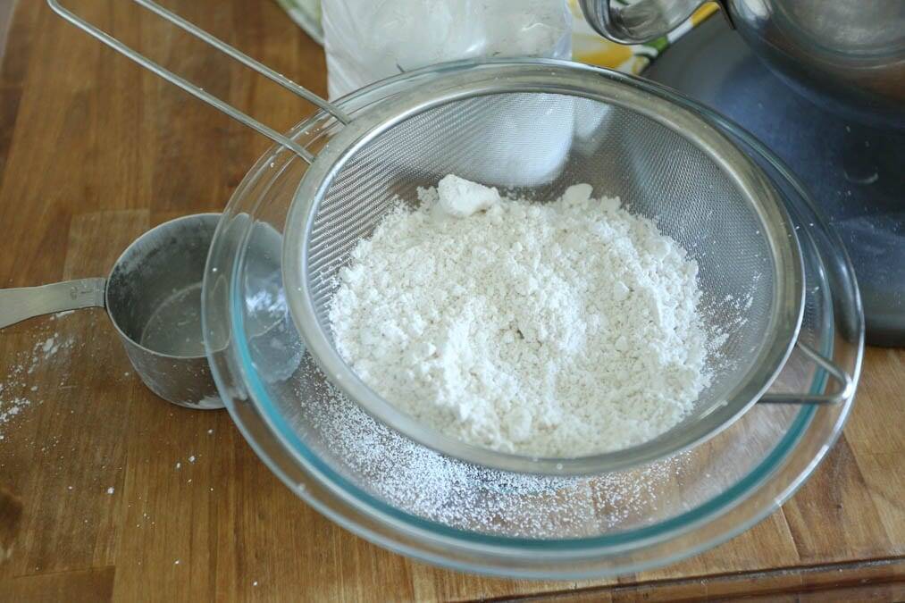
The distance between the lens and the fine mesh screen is 58.0 centimetres.
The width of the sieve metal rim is 20.0 centimetres.
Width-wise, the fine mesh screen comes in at 17.7 centimetres.
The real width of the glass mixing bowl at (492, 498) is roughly 22.3 centimetres.
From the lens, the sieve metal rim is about 55.5 centimetres away.
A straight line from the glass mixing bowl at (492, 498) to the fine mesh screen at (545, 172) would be 15.8 centimetres long.
